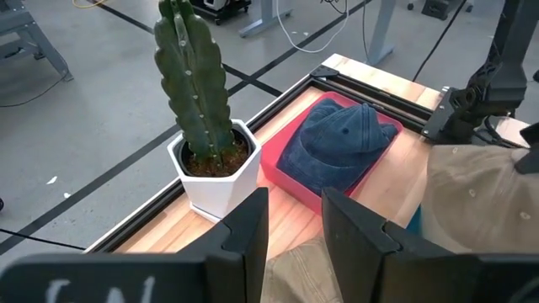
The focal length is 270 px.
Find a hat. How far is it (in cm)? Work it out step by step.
Pixel: (339, 141)
Endpoints: (303, 123), (367, 168)
Size in pixels = √((367 − 303)² + (168 − 123)²) = 78 px
Actual size ≈ 14.4 cm
Distance from the camera = focal length × actual size ÷ size in pixels = 270 × 14.4 ÷ 78 = 49.8 cm
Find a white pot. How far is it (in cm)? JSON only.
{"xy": [216, 194], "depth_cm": 41.5}
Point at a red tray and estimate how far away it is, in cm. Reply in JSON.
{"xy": [274, 146], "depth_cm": 54.6}
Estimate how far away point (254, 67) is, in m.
2.44
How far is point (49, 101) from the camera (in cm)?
215.4
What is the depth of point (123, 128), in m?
1.94
